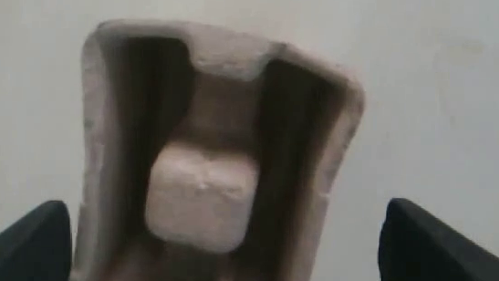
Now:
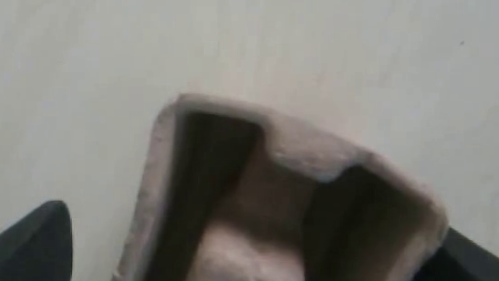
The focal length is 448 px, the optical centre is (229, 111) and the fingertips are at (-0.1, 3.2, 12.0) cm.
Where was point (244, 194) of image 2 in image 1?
[195, 113]
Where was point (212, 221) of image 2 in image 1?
[166, 142]
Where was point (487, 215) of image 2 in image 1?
[436, 80]
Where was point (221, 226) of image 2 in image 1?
[174, 143]
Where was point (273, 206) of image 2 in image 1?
[222, 118]
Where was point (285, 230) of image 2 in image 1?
[237, 136]
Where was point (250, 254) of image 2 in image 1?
[199, 163]
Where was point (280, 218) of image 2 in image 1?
[231, 126]
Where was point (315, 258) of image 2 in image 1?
[282, 161]
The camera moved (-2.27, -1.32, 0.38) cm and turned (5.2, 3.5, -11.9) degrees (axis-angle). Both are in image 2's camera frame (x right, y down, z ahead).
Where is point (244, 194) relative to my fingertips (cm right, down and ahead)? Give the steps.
Same point in image 1: (195, 113)
Lens distortion: small
Without the rotation = (195, 113) rotated by (-5.2, -3.5, 11.9) degrees = (163, 144)
Shift in x = 163 - 244 = -81 px
Pixels from centre = 163 - 229 = -66 px
Depth = (focal length * move right - pixels from centre * move ahead) / shift = (448 * (-2.27) - (-66) * 0.38) / (-81) = (-1016.96 - (-25.08)) / (-81) = -991.88 / (-81) = 12.2 cm
Right of the camera = (x - centre x) * depth / focal length = (244 - 229) * 12.2 / 448 = 0.4 cm
Down from the camera = (y - centre y) * depth / focal length = (194 - 111) * 12.2 / 448 = 2.3 cm
Offset = (right, down, depth) - fingertips = (0.4, 2.3, 12.2) - (-0.1, 3.2, 12.0) = (0.5, -0.9, 0.2) cm
Between the fingers? maybe
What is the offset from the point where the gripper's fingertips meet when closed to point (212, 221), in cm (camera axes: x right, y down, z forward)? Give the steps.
Same point in image 1: (166, 142)
Lens distortion: small
Without the rotation = (166, 142) rotated by (-5.2, -3.5, 11.9) degrees = (128, 167)
Shift in x = 128 - 212 = -84 px
Pixels from centre = 128 - 229 = -101 px
Depth = (focal length * move right - pixels from centre * move ahead) / shift = (448 * (-2.27) - (-101) * 0.38) / (-84) = (-1016.96 - (-38.38)) / (-84) = -978.58 / (-84) = 11.6 cm
Right of the camera = (x - centre x) * depth / focal length = (212 - 229) * 11.6 / 448 = -0.4 cm
Down from the camera = (y - centre y) * depth / focal length = (221 - 111) * 11.6 / 448 = 2.8 cm
Offset = (right, down, depth) - fingertips = (-0.4, 2.8, 11.6) - (-0.1, 3.2, 12.0) = (-0.3, -0.4, -0.4) cm
Between the fingers? yes
